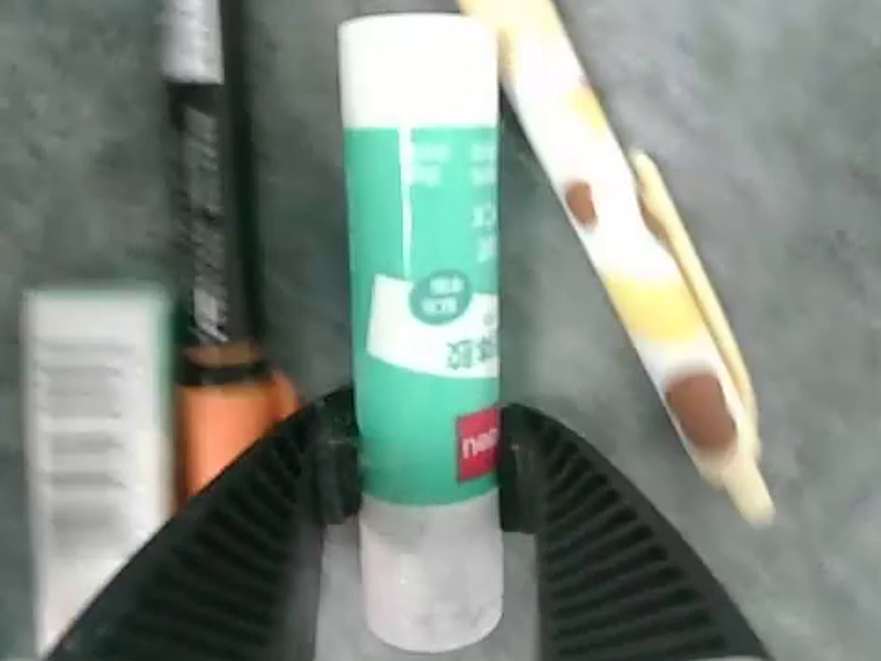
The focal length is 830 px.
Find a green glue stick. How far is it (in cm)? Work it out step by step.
Pixel: (420, 271)
Edges: (417, 13), (424, 652)
Size in pixels = √((424 - 417)² + (652 - 13)²) = 639 px
Real size ≈ 8.2 cm
Distance from the camera = focal length × real size / size in pixels = 830 × 8.2 / 639 = 10.7 cm
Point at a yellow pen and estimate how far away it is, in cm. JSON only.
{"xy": [580, 199], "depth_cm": 11.4}
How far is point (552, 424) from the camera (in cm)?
11.6
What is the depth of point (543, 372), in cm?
12.4
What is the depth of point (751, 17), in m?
0.122
